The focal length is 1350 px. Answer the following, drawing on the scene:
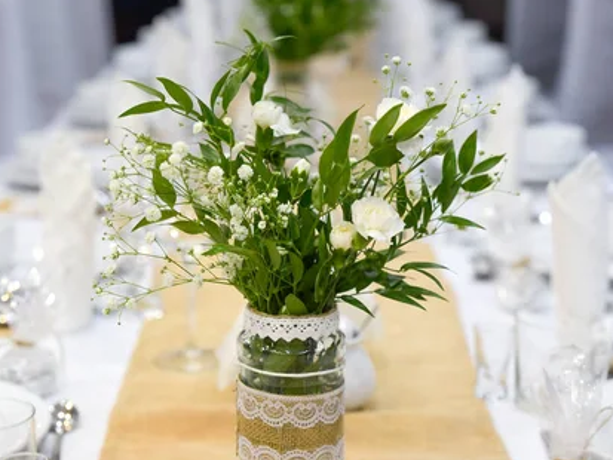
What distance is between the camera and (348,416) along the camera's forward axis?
1653 millimetres

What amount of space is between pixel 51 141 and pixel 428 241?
2.65ft

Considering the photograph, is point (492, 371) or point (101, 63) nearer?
point (492, 371)

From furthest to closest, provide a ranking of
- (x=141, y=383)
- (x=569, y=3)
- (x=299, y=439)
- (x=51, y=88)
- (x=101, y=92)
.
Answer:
(x=569, y=3), (x=51, y=88), (x=101, y=92), (x=141, y=383), (x=299, y=439)

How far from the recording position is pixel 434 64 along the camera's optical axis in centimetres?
451

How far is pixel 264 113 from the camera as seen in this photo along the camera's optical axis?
48.7 inches

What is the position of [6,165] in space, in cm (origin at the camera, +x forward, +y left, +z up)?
(304, 68, 15)

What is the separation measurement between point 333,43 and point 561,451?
112 inches

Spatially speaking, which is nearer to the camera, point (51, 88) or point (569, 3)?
point (51, 88)

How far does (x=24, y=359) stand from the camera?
178cm

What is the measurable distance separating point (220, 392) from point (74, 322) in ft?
1.16

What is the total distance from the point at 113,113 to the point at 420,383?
1.24 meters

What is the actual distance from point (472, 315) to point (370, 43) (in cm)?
370

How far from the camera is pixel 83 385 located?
1784 millimetres

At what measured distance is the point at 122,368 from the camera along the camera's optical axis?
186 cm

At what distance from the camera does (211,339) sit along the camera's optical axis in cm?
202

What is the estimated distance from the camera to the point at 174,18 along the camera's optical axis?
661 cm

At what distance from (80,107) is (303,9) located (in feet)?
2.64

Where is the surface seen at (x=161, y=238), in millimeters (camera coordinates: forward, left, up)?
(2053, 221, -12)

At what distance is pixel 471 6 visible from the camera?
9.42 meters

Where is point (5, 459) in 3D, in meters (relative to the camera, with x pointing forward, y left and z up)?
(1.23, 0.27, -0.21)

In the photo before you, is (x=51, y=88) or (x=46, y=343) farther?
(x=51, y=88)

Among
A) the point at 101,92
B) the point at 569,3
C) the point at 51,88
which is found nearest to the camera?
the point at 101,92
